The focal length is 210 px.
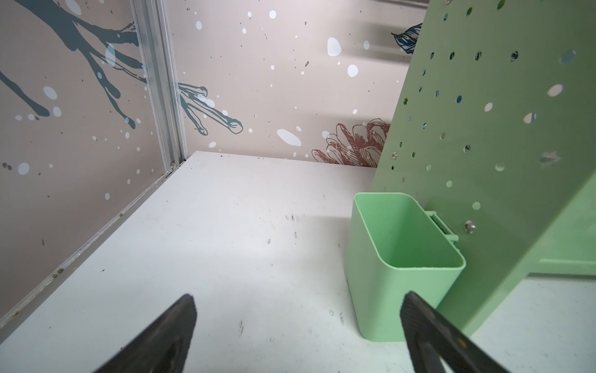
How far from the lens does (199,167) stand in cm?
44.4

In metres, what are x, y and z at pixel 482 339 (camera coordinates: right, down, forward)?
(0.186, 0.147, 0.209)

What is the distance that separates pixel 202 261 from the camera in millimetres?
251

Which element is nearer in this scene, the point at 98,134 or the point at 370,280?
the point at 370,280

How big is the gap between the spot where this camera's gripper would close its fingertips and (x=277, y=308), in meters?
0.14

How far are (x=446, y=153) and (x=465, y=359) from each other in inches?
6.52

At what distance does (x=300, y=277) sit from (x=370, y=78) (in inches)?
16.61

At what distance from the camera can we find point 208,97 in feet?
1.55

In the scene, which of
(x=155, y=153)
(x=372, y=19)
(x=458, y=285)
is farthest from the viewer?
(x=155, y=153)

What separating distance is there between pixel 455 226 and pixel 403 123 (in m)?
0.13

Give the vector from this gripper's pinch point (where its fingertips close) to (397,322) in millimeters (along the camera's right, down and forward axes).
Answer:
(84, 57, 79)

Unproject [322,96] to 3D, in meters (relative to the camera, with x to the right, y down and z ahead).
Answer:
(0.059, -0.182, 0.482)

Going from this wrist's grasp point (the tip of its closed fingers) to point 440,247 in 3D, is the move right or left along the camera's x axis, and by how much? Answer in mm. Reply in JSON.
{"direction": "right", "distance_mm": 116}

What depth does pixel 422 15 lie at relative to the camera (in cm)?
42.3

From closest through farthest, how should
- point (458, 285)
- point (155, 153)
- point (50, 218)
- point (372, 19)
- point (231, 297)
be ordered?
point (458, 285) < point (231, 297) < point (50, 218) < point (372, 19) < point (155, 153)

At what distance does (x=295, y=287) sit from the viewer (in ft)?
0.77

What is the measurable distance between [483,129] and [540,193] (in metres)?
0.06

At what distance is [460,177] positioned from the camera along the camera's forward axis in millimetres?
168

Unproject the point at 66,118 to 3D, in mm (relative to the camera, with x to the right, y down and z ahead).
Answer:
(-299, -77, 272)

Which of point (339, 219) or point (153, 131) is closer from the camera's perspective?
point (339, 219)

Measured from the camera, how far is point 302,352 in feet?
0.60

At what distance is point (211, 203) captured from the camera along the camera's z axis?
0.35 meters

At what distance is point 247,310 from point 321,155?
1.298 ft

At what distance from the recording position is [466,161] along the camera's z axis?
0.537 ft

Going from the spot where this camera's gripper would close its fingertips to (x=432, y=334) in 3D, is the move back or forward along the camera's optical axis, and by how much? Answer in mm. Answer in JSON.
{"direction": "back", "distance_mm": 23}

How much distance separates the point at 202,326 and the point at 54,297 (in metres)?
0.15
